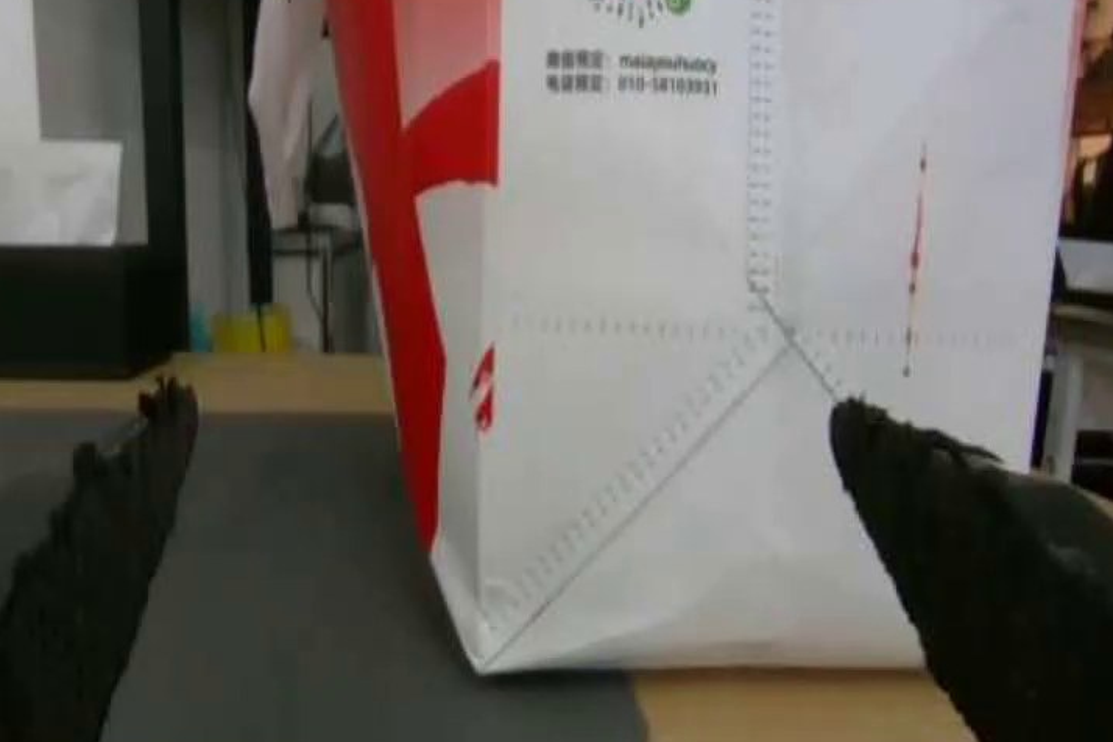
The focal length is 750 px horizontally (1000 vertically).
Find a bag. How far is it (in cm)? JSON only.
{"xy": [711, 245], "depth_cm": 25.3}
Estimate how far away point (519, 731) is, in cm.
25.8
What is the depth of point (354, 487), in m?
0.465
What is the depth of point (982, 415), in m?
0.265
